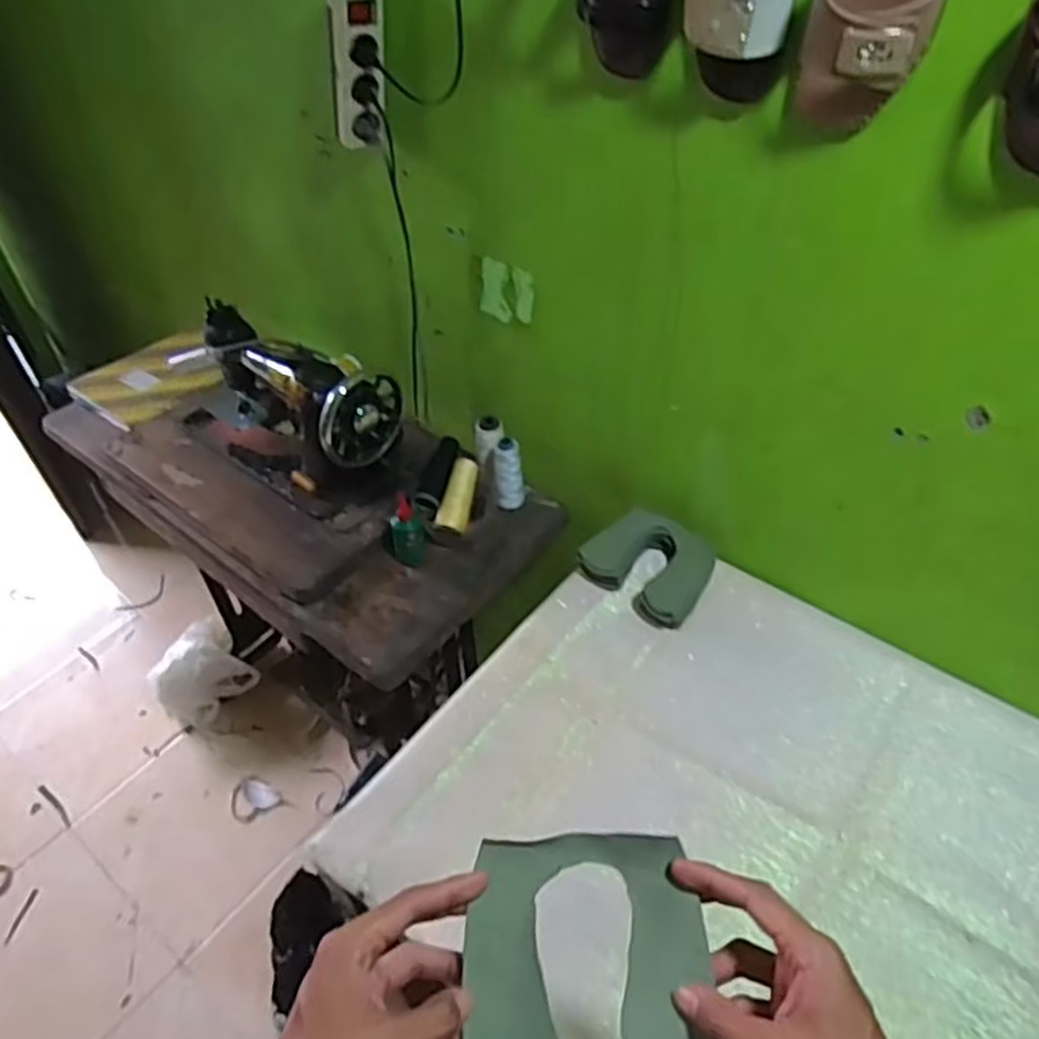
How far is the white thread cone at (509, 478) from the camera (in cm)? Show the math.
Endpoints: (504, 436), (513, 510)
True span: about 11.0 cm
Span in pixels = sqrt((513 - 504)^2 + (510 - 436)^2) = 75 px
Focal length: about 770 px
Depth = focal length * true span / span in pixels = 770 * 11.0 / 75 = 112.9 cm
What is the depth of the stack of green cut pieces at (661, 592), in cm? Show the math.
Endpoints: (589, 539), (691, 612)
True span: about 16.7 cm
Span in pixels = sqrt((691 - 589)^2 + (612 - 539)^2) = 125 px
Depth = focal length * true span / span in pixels = 770 * 16.7 / 125 = 102.9 cm
